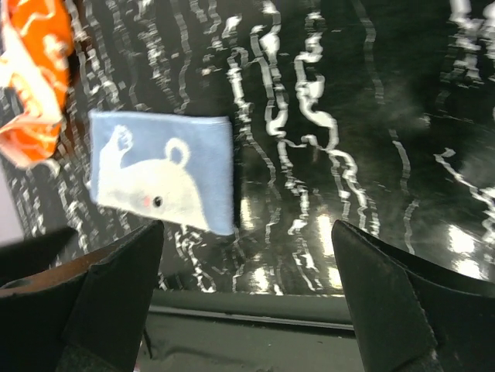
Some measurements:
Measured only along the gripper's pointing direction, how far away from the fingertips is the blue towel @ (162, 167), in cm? ~17.6cm
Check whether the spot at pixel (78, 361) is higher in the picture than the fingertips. no
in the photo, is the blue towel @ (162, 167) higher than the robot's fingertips yes
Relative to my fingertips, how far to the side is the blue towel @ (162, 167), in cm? left 10.4cm
